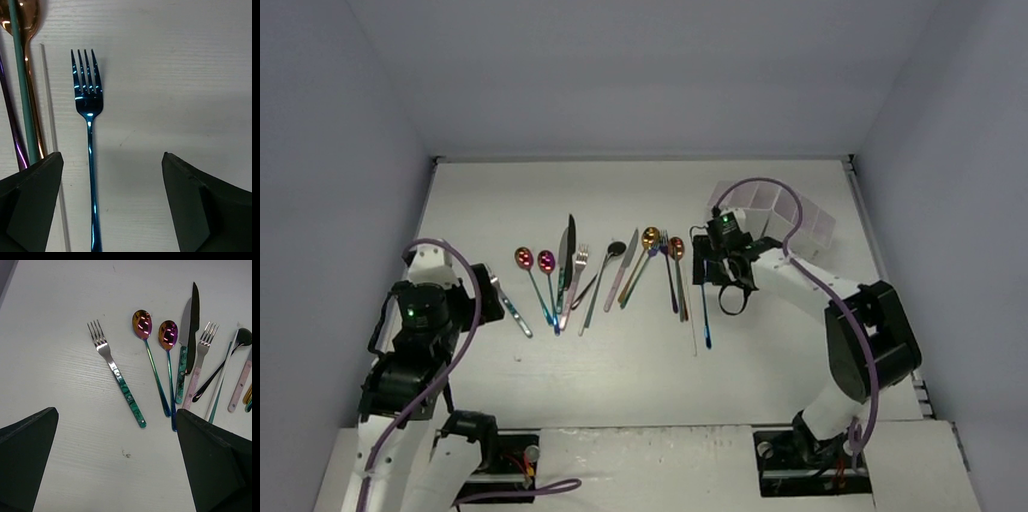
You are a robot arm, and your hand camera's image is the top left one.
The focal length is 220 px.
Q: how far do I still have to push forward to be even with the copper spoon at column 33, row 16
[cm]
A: Looks like 9.3 cm.
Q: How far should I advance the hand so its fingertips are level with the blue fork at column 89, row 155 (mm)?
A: Estimated 26 mm.
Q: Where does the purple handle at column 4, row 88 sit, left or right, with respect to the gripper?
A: From what I can see, left.
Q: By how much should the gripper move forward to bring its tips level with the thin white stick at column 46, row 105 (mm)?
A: 56 mm more.
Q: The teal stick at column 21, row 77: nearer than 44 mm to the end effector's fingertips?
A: No
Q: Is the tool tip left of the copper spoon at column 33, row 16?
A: No
